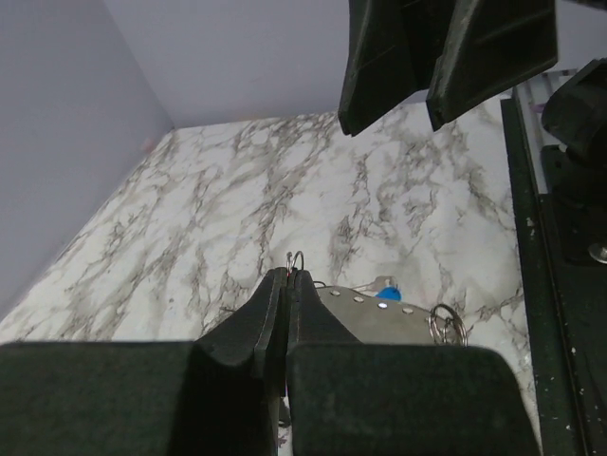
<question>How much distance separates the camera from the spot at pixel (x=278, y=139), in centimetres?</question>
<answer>Somewhere near 72.1 cm.</answer>
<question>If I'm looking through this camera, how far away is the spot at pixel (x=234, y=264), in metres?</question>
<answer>It's roughly 0.511 m from the lens.</answer>
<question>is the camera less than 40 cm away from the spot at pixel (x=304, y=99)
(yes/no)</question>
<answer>no</answer>
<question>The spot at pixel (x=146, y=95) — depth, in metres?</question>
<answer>Close to 0.837 m.</answer>
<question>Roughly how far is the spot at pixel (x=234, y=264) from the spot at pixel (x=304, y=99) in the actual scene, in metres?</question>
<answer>About 0.424 m apart.</answer>
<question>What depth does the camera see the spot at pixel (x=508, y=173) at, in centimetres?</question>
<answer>I'd say 49.4 cm.</answer>
